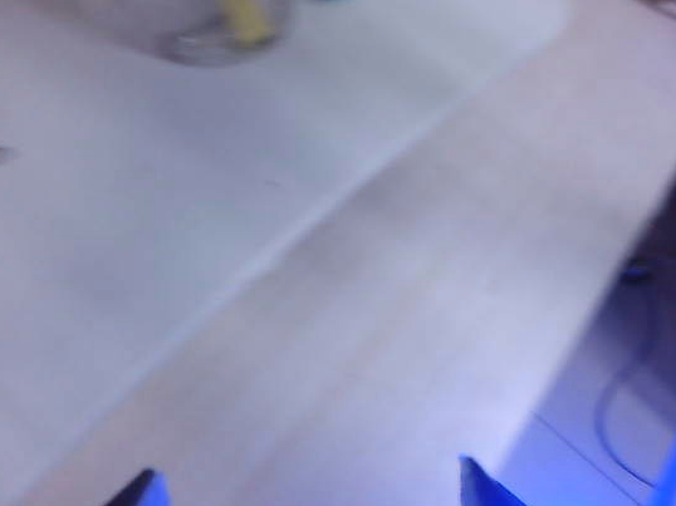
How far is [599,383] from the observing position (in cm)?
122.6

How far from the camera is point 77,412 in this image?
0.680ft

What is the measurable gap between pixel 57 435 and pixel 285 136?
0.154 metres

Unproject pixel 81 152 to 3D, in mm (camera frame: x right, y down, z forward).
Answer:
(-107, -42, 245)

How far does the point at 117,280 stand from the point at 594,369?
4.021ft

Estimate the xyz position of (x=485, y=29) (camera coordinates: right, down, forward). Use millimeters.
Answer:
(86, -130, 329)

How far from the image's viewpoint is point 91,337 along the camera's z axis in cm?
21.8

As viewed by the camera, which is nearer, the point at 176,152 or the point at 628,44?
the point at 176,152

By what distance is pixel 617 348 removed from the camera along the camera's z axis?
1.270 meters

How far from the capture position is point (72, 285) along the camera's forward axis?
0.224 meters

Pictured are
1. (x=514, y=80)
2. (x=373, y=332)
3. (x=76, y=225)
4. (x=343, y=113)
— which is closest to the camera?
(x=76, y=225)

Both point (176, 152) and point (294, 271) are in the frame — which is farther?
point (294, 271)

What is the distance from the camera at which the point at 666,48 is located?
0.455 meters

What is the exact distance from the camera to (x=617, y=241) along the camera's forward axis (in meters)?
0.368

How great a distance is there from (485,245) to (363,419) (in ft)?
0.428

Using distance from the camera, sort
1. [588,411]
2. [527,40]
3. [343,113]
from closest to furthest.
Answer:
1. [343,113]
2. [527,40]
3. [588,411]

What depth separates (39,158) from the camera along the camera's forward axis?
24.0 cm

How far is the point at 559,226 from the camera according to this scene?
1.186 feet

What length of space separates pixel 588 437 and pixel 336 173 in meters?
1.126

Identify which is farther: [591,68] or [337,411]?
[591,68]

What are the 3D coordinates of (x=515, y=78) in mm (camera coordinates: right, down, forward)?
(127, -125, 403)

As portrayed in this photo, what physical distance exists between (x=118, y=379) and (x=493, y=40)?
0.870 ft

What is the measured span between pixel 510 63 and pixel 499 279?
12.5 centimetres
